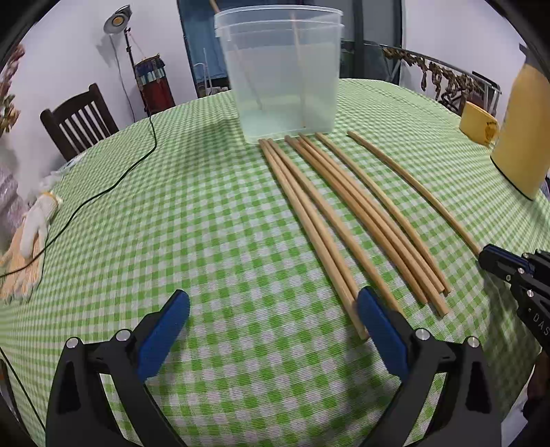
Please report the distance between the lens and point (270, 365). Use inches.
4.0in
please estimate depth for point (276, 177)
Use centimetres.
20.5cm
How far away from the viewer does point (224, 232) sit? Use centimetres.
16.6cm
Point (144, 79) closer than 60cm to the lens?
No
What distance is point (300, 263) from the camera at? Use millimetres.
142mm
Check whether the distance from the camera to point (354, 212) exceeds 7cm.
Yes
